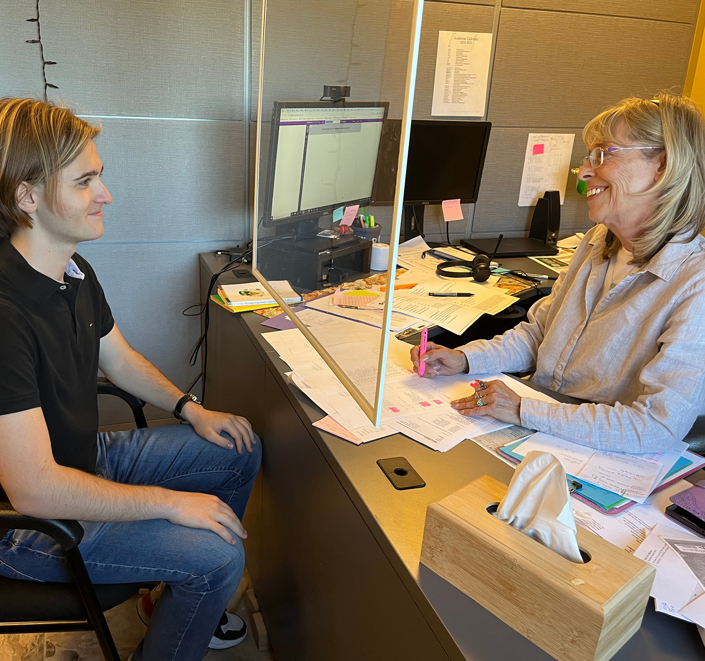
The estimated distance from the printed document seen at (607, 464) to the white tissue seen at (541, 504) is 29.2 centimetres.
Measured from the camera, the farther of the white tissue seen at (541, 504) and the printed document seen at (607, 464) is the printed document.
